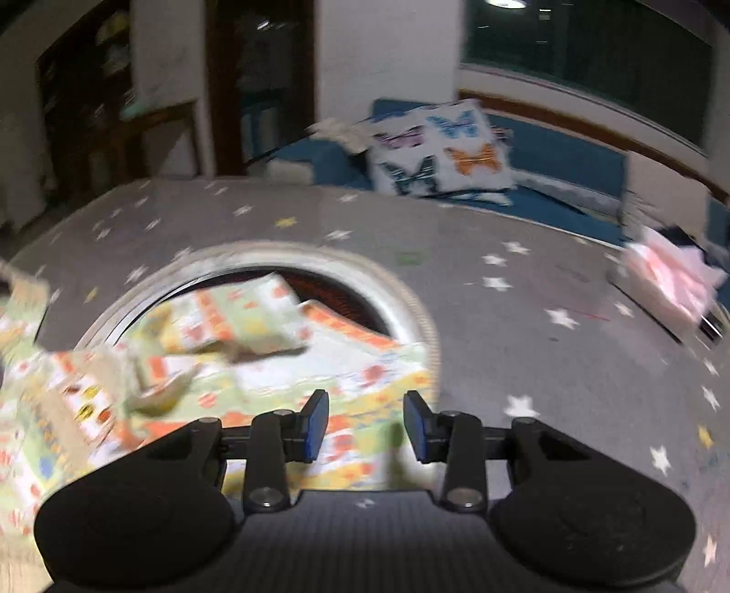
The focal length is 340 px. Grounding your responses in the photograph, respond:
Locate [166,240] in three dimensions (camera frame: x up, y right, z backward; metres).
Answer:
(0.092, -0.244, -0.359)

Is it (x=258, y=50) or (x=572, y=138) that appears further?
(x=258, y=50)

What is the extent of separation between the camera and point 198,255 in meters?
0.330

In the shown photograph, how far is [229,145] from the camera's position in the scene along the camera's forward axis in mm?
2206

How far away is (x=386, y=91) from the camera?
1.588m

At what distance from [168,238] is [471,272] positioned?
1.160 ft

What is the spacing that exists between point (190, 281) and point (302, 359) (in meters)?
0.159

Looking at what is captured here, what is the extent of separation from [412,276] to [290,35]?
4197mm

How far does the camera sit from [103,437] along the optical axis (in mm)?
145

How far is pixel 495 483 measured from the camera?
14.3cm

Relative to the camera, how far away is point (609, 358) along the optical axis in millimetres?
225

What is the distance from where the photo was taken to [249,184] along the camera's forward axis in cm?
49.6

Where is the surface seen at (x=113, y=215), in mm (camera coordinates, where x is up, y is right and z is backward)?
(169, -428, -442)

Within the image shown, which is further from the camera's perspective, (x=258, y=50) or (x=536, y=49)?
(x=258, y=50)

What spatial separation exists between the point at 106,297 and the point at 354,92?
73.29 inches

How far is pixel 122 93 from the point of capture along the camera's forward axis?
179.3 centimetres

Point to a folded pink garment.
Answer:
(671, 283)

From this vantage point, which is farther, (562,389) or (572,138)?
(572,138)
